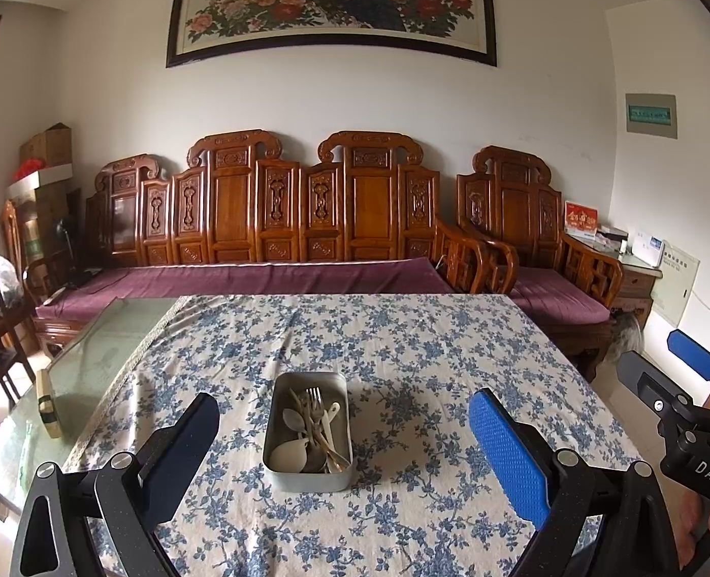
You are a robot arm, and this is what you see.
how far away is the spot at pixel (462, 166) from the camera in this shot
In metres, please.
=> From where the picture was taken, the spot at pixel (462, 166) is about 1.54 m away.
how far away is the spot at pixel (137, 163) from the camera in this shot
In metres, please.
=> From where the picture was taken, the spot at pixel (137, 163) is about 1.37 m away.
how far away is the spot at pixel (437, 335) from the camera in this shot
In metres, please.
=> From where the picture was taken, the spot at pixel (437, 335) is about 0.75 m away.
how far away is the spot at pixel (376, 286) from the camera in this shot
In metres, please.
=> From where the picture was taken, the spot at pixel (376, 286) is about 1.27 m away.
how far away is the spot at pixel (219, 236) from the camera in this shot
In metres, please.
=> From where the picture was taken, the spot at pixel (219, 236) is about 1.50 m away.
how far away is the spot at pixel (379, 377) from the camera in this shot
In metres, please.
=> From where the picture was taken, the spot at pixel (379, 377) is about 0.61 m away.
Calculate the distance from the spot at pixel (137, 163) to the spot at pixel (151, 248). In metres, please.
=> distance from the spot at pixel (137, 163) to the spot at pixel (151, 248) is roughly 0.52 m
